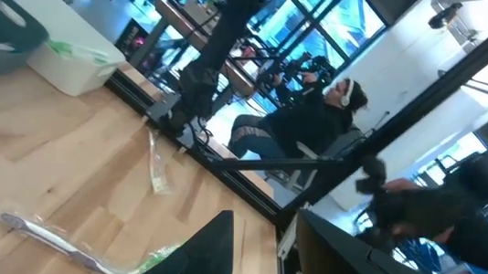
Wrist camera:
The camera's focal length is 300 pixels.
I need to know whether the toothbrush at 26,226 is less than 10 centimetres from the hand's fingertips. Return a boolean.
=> False
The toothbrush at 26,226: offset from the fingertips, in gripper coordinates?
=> Left 24.9 centimetres, down 11.6 centimetres and forward 18.3 centimetres
